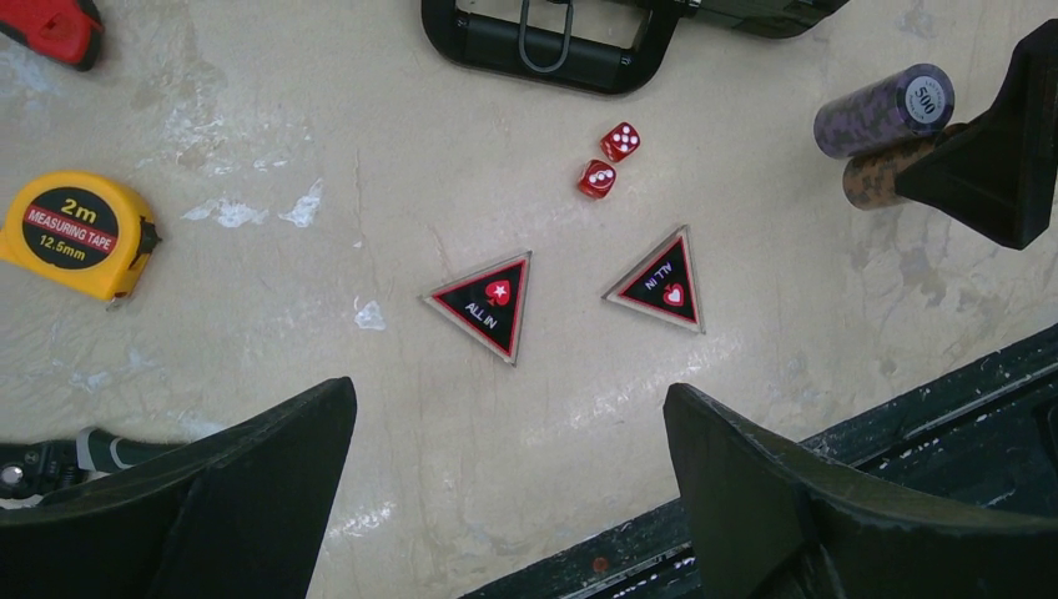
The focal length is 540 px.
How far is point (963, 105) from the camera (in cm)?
38.4
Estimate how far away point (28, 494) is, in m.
0.272
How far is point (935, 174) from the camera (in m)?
0.290
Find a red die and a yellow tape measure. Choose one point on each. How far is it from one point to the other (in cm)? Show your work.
Red die: at (619, 144), depth ≈ 31.7 cm
Yellow tape measure: at (79, 236), depth ≈ 26.1 cm
Gap across the image ≈ 28.0 cm
Depth gap = 31.7 - 26.1 = 5.6 cm
Straight-line distance = √(gap across the image² + depth gap²) = √(28.0² + 5.6²) = 28.6 cm
